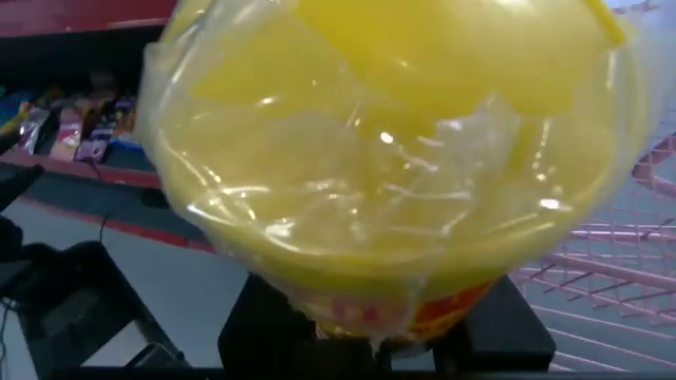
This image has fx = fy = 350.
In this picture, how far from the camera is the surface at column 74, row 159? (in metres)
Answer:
0.924
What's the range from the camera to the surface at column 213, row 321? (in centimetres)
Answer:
112.4
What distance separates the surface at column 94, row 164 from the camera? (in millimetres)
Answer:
892
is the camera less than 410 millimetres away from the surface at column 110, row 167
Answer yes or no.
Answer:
No.
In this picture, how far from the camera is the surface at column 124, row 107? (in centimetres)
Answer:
95.6
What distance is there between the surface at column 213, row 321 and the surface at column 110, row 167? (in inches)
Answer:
22.7
